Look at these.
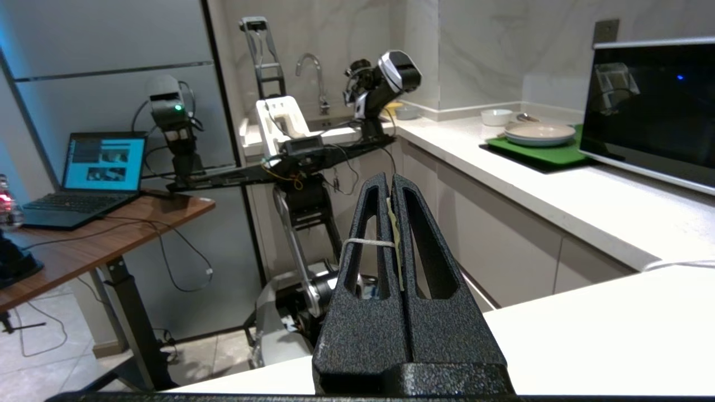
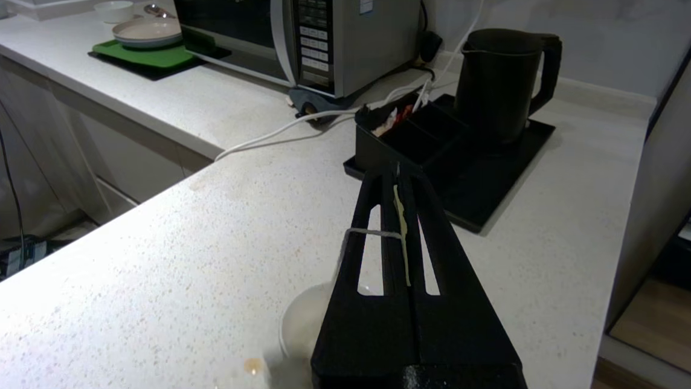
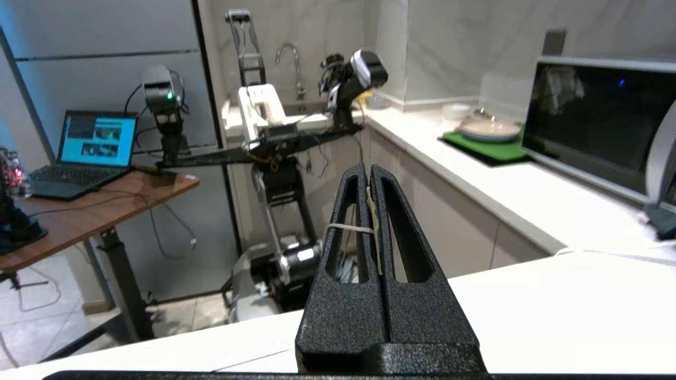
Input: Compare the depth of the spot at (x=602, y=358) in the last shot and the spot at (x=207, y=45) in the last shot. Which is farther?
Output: spot at (x=207, y=45) in the last shot
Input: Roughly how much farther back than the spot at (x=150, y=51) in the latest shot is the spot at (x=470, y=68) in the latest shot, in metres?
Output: 0.30
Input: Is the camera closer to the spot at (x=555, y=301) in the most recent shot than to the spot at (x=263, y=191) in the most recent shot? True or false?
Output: true
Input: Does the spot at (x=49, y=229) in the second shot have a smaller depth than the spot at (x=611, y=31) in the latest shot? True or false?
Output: false
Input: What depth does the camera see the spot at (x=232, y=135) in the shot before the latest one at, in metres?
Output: 0.75
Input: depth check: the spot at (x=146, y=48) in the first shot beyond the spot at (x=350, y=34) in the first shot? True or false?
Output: false
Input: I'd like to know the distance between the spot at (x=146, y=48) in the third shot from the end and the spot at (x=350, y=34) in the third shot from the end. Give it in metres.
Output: 1.06
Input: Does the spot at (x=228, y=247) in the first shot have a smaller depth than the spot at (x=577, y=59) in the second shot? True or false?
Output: false
